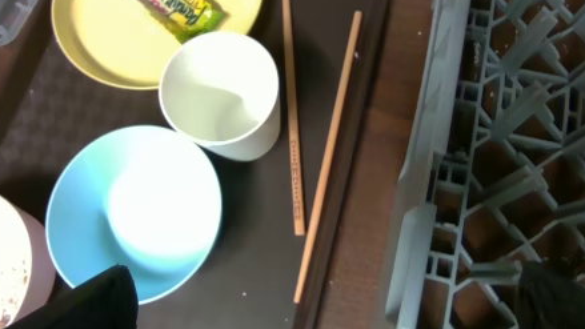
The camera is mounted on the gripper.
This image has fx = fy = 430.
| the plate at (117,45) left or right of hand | Left |
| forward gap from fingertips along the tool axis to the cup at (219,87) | 24.7cm |
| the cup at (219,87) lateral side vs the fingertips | Left |
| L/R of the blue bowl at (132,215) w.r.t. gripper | Left |
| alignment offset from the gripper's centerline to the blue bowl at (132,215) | Left: 14.3cm / down: 11.6cm |
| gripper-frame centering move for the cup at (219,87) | Left: 7.6cm / down: 2.6cm |
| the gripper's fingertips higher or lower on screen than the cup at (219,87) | Lower |
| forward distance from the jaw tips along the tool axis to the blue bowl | 20.7cm |
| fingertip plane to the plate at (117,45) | 30.5cm |
